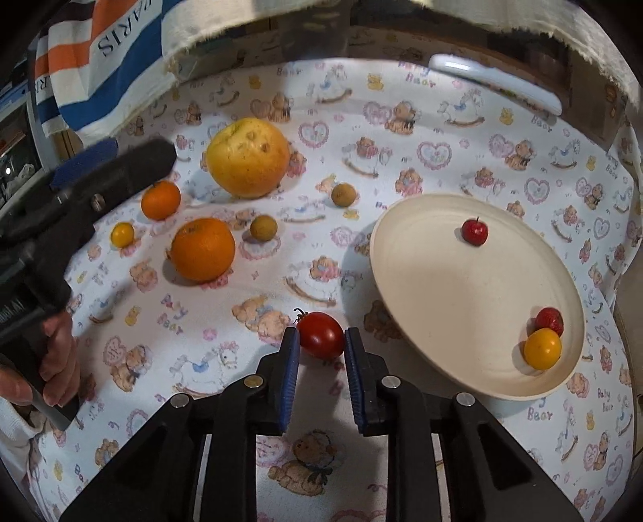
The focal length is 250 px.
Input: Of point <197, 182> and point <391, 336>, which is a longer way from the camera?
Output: Point <197, 182>
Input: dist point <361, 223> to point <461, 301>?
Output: 11.1cm
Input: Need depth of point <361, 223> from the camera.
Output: 22.0cm
